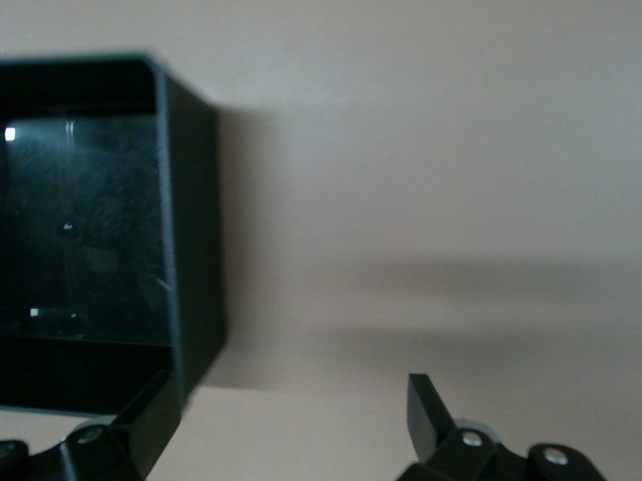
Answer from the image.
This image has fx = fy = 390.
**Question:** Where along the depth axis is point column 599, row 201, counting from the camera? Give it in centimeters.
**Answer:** 30.5

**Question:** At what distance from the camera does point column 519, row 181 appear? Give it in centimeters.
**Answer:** 31.1

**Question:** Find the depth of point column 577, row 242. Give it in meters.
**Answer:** 0.311

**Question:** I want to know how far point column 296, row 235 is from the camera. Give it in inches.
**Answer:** 13.4

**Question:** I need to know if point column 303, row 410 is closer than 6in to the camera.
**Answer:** no

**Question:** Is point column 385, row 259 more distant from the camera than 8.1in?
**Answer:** yes

